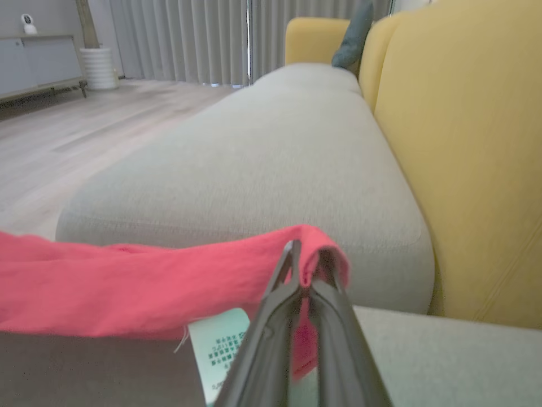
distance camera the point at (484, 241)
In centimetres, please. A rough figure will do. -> 29 centimetres.
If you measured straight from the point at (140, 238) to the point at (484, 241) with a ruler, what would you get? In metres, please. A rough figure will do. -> 0.42 metres.
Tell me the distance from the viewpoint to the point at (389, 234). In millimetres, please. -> 351 millimetres.
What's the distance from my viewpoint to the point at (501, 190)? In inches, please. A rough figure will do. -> 11 inches.
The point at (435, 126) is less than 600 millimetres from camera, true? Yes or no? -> Yes.
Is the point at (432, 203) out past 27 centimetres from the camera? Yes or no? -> Yes.
